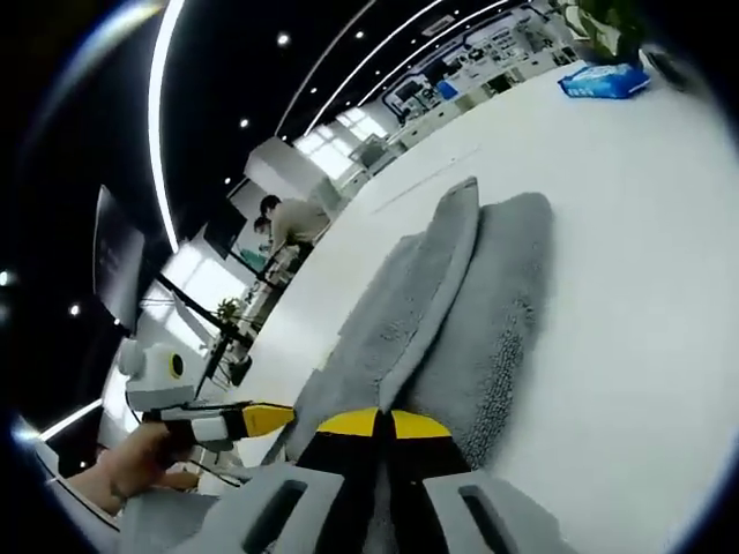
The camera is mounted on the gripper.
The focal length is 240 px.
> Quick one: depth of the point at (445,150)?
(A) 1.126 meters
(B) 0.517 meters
B
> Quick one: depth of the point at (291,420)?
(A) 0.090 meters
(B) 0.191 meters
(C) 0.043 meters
B
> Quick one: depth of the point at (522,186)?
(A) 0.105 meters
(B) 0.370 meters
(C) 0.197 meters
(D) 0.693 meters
C
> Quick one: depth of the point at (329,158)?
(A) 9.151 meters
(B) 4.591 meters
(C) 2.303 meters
B
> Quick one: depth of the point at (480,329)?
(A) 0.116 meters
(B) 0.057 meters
A
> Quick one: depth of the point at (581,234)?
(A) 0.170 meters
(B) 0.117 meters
B
